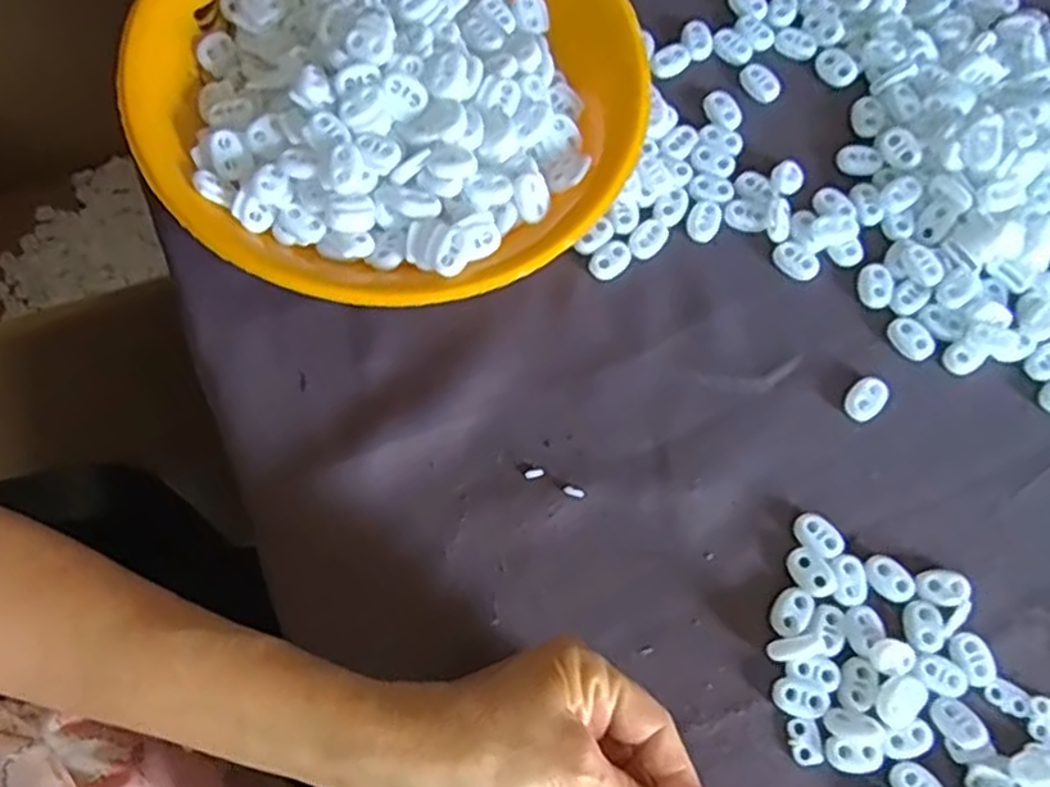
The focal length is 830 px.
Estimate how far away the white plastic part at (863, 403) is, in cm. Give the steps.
Opposite edges: (881, 379), (850, 419)
True span ≈ 2.3 cm
Span in pixels = √((881 - 850)² + (419 - 379)²) = 51 px
Depth = focal length · true span / span in pixels = 830 · 2.3 / 51 = 37.4 cm
